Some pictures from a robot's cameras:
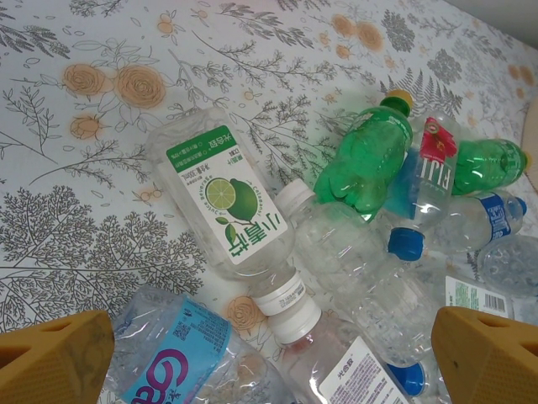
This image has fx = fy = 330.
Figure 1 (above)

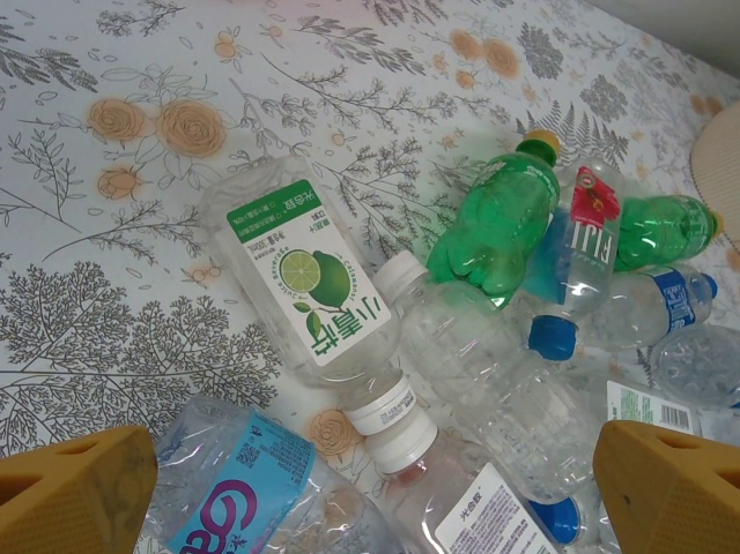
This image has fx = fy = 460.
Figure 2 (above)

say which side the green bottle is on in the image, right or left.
Right
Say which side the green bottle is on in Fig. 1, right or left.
Right
